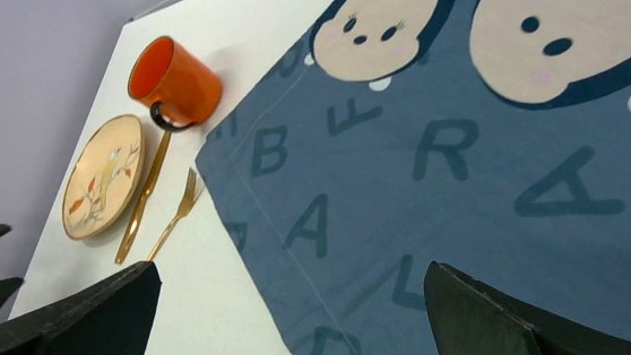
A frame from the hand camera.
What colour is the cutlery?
The cutlery is gold.
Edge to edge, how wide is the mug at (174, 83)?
11.8 centimeters.
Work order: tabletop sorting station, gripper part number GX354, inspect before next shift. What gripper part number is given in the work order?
The gripper part number is GX354.
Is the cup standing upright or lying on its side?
It appears to be standing upright.
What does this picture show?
A gripper's two dark fingers reach over a white surface holding a cup, a decorated plate, a knife, a fork and a large cloth printed with letters and cartoon faces.
